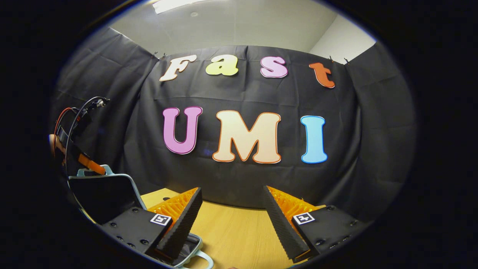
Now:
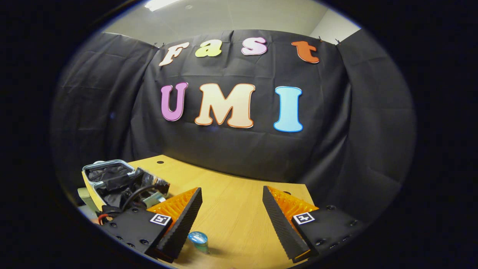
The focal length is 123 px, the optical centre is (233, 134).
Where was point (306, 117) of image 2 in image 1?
[330, 146]
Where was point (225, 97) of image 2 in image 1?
[248, 128]
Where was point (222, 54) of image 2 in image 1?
[239, 74]
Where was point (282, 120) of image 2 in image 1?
[309, 152]
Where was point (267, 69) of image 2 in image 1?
[290, 95]
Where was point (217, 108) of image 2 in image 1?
[240, 141]
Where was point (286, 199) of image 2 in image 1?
on the gripper
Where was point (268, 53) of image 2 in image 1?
[289, 76]
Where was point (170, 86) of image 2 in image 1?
[176, 110]
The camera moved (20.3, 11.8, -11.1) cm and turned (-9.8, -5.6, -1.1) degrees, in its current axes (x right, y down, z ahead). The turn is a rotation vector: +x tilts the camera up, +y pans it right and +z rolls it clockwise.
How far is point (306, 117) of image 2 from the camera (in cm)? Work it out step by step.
Same point in image 1: (330, 146)
Lens distortion: too large to triangulate
Depth by eye ≈ 64.1 cm
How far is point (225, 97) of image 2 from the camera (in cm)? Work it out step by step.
Same point in image 1: (248, 128)
Lens distortion: too large to triangulate
Depth by eye ≈ 76.0 cm
